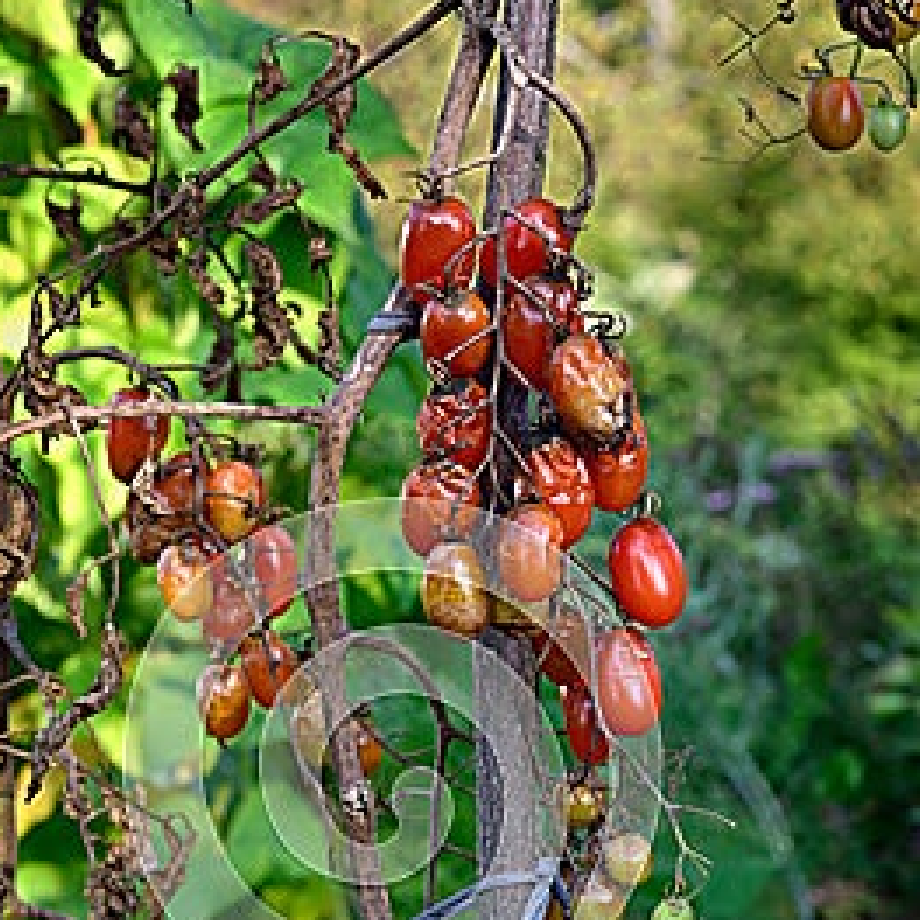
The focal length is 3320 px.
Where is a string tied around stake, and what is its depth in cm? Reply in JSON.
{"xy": [480, 886], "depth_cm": 129.5}
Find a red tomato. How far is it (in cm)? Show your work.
Position in the image: (627, 680)
Opposite edges: (620, 627), (631, 732)
Apparent span = √((631 - 620)² + (732 - 627)²) = 106 px
Real span ≈ 4.0 cm
Distance = focal length × real span / apparent span = 3320 × 4.0 / 106 = 125.3 cm
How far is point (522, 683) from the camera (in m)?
1.287
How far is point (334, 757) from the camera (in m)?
1.317
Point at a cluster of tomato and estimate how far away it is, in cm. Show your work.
Position in the image: (547, 463)
Opposite edges: (463, 204), (610, 729)
Apparent span = √((610 - 463)² + (729 - 204)²) = 545 px
Real span ≈ 20.2 cm
Distance = focal length × real span / apparent span = 3320 × 20.2 / 545 = 123.1 cm
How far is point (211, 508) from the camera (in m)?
1.337
